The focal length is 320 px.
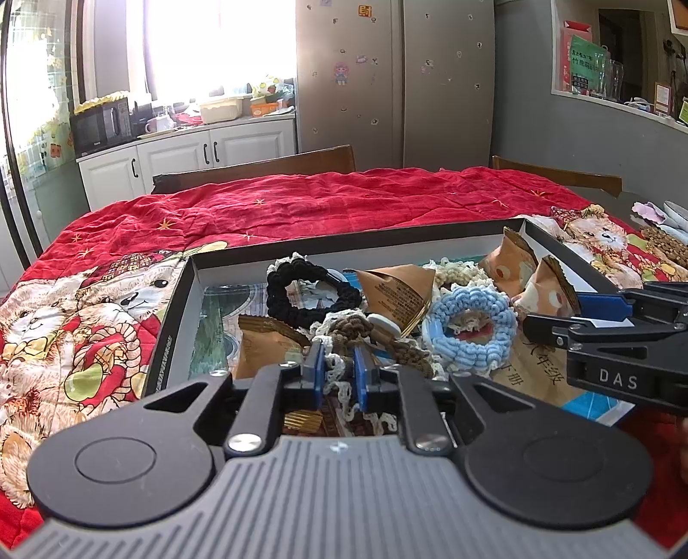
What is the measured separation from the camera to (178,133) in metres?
1.431

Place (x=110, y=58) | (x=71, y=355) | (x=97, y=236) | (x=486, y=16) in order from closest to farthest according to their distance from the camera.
(x=71, y=355) → (x=97, y=236) → (x=486, y=16) → (x=110, y=58)

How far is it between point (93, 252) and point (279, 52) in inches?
74.28

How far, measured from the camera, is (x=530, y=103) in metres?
1.077

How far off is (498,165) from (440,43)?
0.872m

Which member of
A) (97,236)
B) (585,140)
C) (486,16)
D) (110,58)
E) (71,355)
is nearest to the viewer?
(71,355)

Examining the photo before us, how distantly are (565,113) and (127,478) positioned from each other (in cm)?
142.2

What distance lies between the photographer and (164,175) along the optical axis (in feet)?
1.961

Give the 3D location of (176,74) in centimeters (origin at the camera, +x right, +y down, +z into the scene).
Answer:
(-108.2, -131.8, 161.5)

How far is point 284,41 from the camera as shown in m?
1.597

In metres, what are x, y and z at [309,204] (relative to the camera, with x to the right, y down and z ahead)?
(-0.039, -0.087, 0.400)

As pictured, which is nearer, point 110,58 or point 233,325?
point 233,325

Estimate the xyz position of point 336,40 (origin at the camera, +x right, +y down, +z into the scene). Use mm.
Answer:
(-16, -928, 1033)

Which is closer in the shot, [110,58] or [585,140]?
[585,140]

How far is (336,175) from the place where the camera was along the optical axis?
49.4 cm

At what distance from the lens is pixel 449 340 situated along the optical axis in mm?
176

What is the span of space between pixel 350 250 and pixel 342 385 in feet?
0.474

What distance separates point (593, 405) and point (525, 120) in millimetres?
1428

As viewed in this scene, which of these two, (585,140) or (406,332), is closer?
(406,332)

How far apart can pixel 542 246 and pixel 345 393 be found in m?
0.247

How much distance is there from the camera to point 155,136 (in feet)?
4.636

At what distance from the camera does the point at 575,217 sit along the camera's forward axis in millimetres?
386

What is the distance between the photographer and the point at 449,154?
134.8cm
